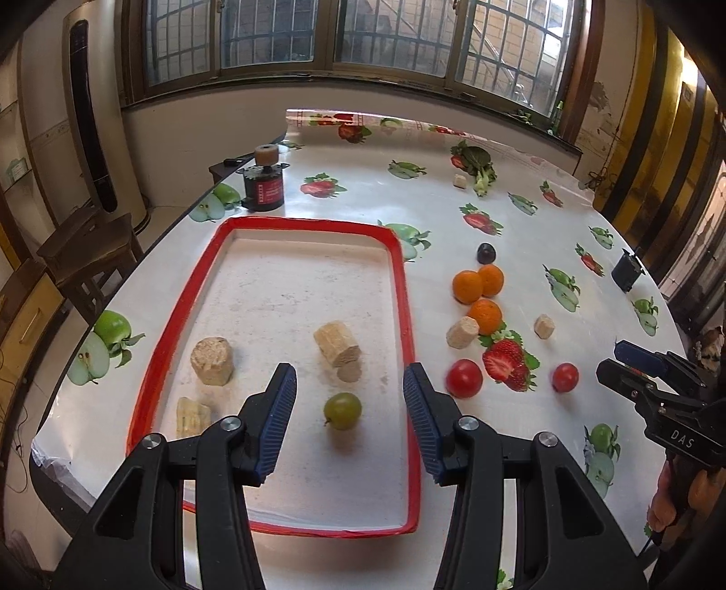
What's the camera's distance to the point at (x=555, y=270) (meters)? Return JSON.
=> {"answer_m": 0.353}
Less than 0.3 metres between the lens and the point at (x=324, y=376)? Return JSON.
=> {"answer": true}
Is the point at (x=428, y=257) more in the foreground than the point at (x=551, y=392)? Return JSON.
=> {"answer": false}
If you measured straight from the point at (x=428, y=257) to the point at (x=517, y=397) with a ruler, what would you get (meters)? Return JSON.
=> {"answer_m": 0.195}
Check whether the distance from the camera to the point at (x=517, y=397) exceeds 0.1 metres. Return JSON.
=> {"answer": true}
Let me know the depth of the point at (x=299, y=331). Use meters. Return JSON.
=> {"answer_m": 0.246}
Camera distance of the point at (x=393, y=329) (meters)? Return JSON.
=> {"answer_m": 0.258}
